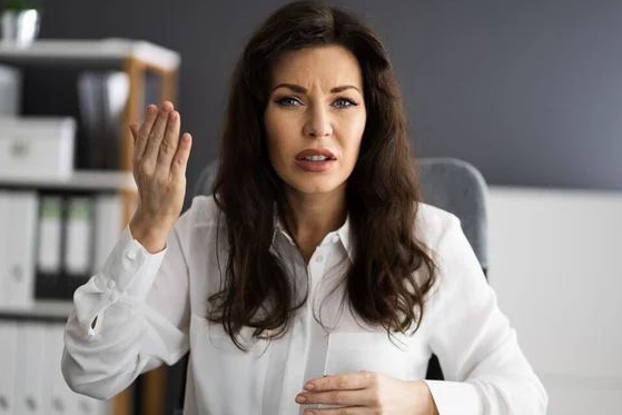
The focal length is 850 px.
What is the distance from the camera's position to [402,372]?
1475mm

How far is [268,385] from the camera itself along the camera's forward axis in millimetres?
1466

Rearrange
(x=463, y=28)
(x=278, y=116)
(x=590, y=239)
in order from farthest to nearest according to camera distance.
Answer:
(x=463, y=28), (x=590, y=239), (x=278, y=116)

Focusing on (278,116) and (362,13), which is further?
(362,13)

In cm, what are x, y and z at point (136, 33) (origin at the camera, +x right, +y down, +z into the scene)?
(-62, -62, 303)

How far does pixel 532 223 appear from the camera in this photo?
2407mm

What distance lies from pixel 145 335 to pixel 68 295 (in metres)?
1.32

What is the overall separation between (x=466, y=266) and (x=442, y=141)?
4.39 feet

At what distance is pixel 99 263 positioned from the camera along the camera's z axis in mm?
2653

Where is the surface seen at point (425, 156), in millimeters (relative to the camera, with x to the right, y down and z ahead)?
(381, -170, 2820)

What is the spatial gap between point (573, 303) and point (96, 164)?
1511 mm

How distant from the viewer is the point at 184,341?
5.05 ft

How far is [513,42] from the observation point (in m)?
2.77

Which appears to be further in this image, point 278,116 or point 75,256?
point 75,256

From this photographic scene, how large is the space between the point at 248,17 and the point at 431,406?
1.89 meters

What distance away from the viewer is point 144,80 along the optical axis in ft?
9.19

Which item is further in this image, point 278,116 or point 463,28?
point 463,28

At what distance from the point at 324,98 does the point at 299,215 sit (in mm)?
252

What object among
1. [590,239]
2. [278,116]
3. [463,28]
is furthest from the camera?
[463,28]

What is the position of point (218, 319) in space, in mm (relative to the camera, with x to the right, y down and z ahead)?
(-162, 197, 1486)

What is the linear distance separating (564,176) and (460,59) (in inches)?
20.1

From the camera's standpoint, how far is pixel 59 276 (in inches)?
106

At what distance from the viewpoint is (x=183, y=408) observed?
1.56 meters
